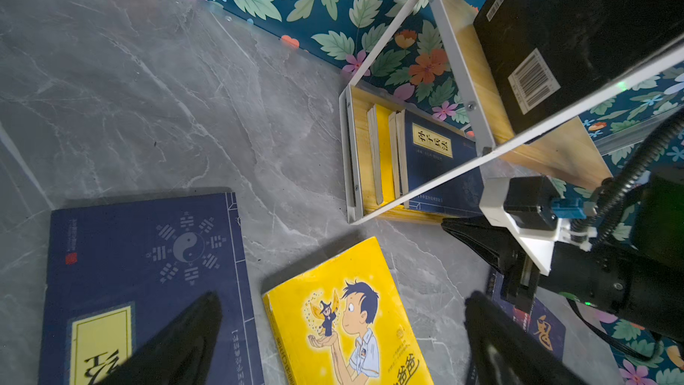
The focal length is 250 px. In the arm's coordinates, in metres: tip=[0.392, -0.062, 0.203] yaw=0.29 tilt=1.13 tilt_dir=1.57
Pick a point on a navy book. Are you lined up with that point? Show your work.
Navy book: pixel (136, 257)
Spot straight below the gripper: (238, 328)
Gap right in the picture ≈ -0.090 m
Gap up in the picture ≈ 0.045 m
Picture right, in the arm's axes = (cos(yaw), sin(yaw)) = (cos(0.29), sin(0.29)) = (0.958, 0.286)
Picture up, in the arm's axes = (-sin(yaw), cos(yaw)) = (-0.286, 0.958)
Move = gap right * picture right + gap up * picture up = -0.090 * (0.958, 0.286) + 0.045 * (-0.286, 0.958) = (-0.099, 0.017) m
Goal = tip + move = (0.392, -0.062) + (-0.099, 0.017) = (0.293, -0.045) m
Length of the move = sqrt((-0.099)^2 + 0.017^2) = 0.100 m
Lined up (within 0.02 m)? 0.100 >= 0.02, so no
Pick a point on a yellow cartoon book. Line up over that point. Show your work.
Yellow cartoon book: pixel (345, 340)
Spot straight below the gripper: (238, 328)
Gap right in the picture ≈ 0.109 m
Gap up in the picture ≈ -0.010 m
Picture right, in the arm's axes = (cos(yaw), sin(yaw)) = (cos(0.29), sin(0.29)) = (0.958, 0.286)
Picture up, in the arm's axes = (-sin(yaw), cos(yaw)) = (-0.286, 0.958)
Move = gap right * picture right + gap up * picture up = 0.109 * (0.958, 0.286) + (-0.010) * (-0.286, 0.958) = (0.107, 0.022) m
Goal = tip + move = (0.392, -0.062) + (0.107, 0.022) = (0.499, -0.040) m
Length of the move = sqrt(0.107^2 + 0.022^2) = 0.109 m
Lined up before the move (within 0.02 m)? 0.109 >= 0.02, so no
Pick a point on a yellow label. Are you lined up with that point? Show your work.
Yellow label: pixel (101, 351)
Spot straight below the gripper: (238, 328)
Gap right in the picture ≈ -0.088 m
Gap up in the picture ≈ -0.013 m
Picture right, in the arm's axes = (cos(yaw), sin(yaw)) = (cos(0.29), sin(0.29)) = (0.958, 0.286)
Picture up, in the arm's axes = (-sin(yaw), cos(yaw)) = (-0.286, 0.958)
Move = gap right * picture right + gap up * picture up = -0.088 * (0.958, 0.286) + (-0.013) * (-0.286, 0.958) = (-0.081, -0.038) m
Goal = tip + move = (0.392, -0.062) + (-0.081, -0.038) = (0.311, -0.100) m
Length of the move = sqrt((-0.081)^2 + (-0.038)^2) = 0.089 m
Lined up (within 0.02 m)? 0.089 >= 0.02, so no
